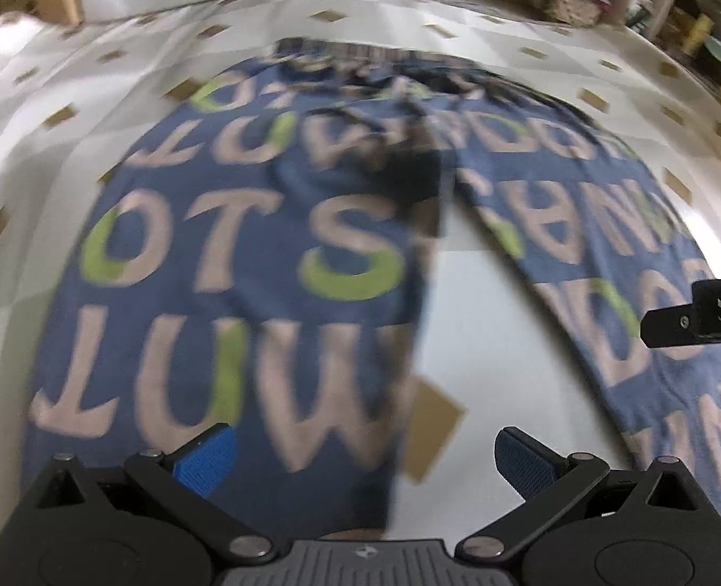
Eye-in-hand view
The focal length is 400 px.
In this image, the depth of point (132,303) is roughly 7.5 inches.
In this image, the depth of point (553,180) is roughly 10.7 inches.
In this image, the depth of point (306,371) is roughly 7.2 inches.
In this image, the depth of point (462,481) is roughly 6.4 inches.
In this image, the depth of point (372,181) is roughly 9.7 inches.
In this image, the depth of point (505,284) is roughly 8.7 inches.
